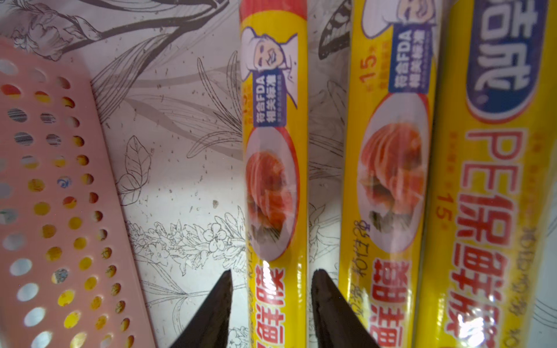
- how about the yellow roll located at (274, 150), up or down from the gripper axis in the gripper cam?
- It's up.
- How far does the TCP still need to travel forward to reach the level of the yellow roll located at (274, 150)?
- The yellow roll located at (274, 150) is 1.3 inches ahead.
